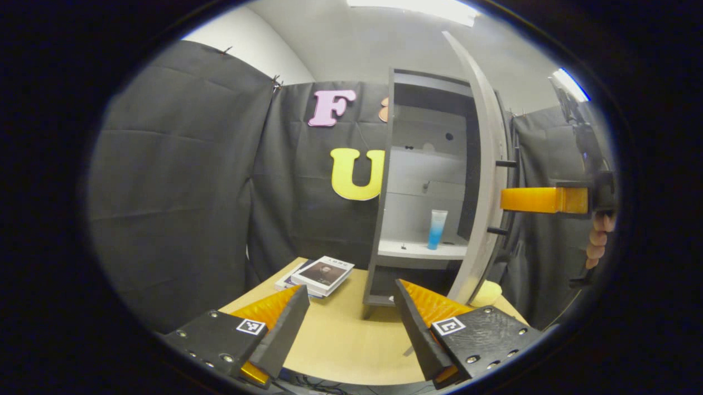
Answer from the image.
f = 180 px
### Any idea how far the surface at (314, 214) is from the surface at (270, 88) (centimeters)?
The surface at (314, 214) and the surface at (270, 88) sit about 120.5 cm from each other.

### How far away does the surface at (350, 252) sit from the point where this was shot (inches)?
Seen from the camera, the surface at (350, 252) lies at a depth of 42.6 in.

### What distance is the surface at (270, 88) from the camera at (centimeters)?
Measured from the camera, the surface at (270, 88) is 108.8 cm away.

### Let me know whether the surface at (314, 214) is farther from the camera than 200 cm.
No

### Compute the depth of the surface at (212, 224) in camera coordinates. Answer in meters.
The camera sees the surface at (212, 224) at a depth of 0.782 m.

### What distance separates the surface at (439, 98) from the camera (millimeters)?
Looking through the camera, the surface at (439, 98) is about 546 mm away.

